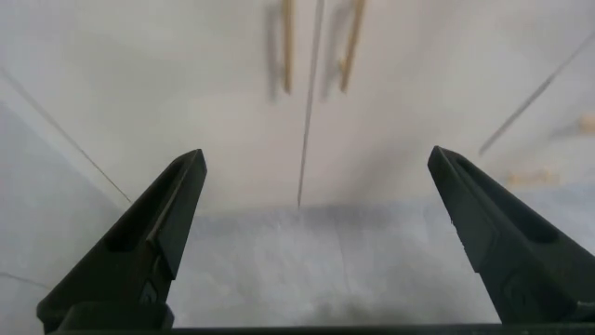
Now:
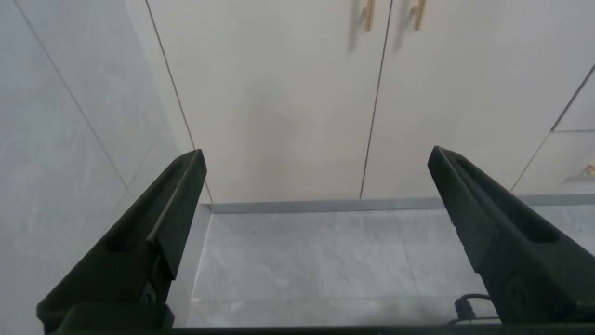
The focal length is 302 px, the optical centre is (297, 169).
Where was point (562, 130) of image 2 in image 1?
[492, 153]
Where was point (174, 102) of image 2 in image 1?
[74, 147]
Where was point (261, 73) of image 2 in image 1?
[172, 120]
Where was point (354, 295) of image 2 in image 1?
[292, 298]
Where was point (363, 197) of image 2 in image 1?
[302, 203]
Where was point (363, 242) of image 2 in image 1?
[304, 242]
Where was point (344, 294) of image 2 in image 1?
[283, 298]
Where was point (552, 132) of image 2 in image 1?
[483, 155]
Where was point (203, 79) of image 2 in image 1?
[102, 127]
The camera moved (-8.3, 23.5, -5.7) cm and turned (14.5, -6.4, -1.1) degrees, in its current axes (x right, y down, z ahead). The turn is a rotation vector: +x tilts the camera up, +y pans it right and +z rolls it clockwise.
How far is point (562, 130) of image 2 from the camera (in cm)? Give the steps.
Match in image 1: (492, 153)
Lens distortion: small
Without the rotation = (492, 153) rotated by (-14.5, 6.4, 1.1) degrees = (548, 237)
Disparity in y = 237 − 130 = 107 px
Pixels from centre = 237 − 169 = 68 px
Depth = (focal length × move down − pixels from centre × move ahead) / disparity = (302 × 23.5 − 68 × (-5.7)) / 107 = (7097 − (-387.6)) / 107 = 7484.6 / 107 = 69.9 cm
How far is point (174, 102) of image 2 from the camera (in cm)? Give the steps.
Match in image 1: (74, 147)
Lens distortion: small
Without the rotation = (74, 147) rotated by (-14.5, 6.4, 1.1) degrees = (120, 219)
Disparity in y = 219 − 102 = 117 px
Pixels from centre = 219 − 169 = 50 px
Depth = (focal length × move down − pixels from centre × move ahead) / disparity = (302 × 23.5 − 50 × (-5.7)) / 117 = (7097 − (-285)) / 117 = 7382 / 117 = 63.1 cm
